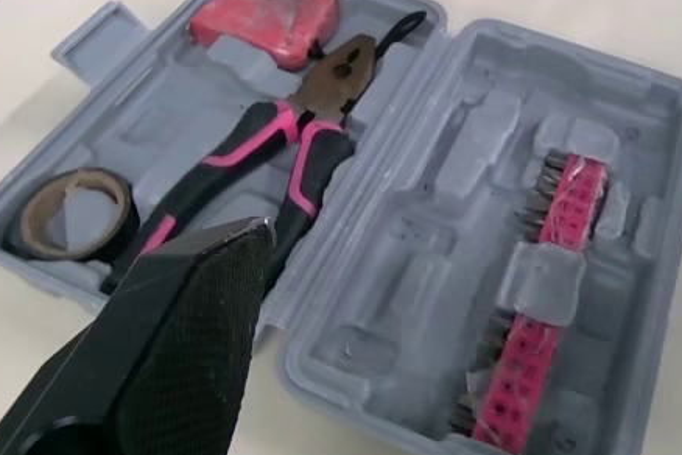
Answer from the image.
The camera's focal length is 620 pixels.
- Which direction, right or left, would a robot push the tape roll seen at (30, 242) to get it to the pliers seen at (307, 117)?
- right
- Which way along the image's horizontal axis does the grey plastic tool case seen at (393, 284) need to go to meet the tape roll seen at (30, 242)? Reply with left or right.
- left
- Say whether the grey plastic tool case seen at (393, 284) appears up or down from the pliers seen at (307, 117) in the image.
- down
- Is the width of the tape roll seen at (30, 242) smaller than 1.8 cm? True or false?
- false
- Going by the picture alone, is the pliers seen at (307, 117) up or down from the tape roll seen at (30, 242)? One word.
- up
